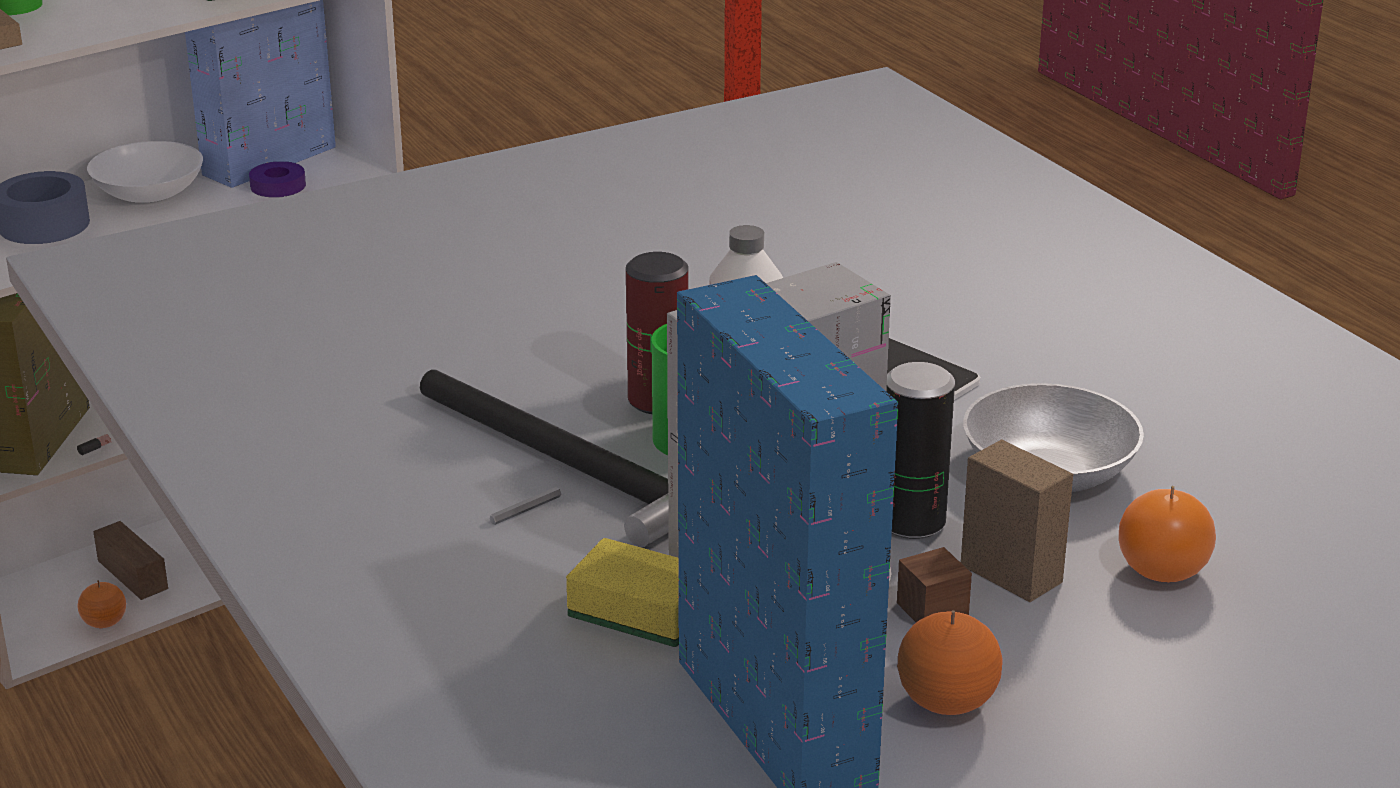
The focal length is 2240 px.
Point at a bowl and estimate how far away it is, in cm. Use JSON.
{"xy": [1059, 428], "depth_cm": 188.1}
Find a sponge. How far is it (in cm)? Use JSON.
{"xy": [627, 591], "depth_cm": 162.9}
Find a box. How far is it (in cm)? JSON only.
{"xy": [783, 533], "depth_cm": 139.2}
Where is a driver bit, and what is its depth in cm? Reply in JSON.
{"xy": [525, 505], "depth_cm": 178.8}
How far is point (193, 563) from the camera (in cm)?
303.9
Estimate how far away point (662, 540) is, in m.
1.755
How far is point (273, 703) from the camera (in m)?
2.785
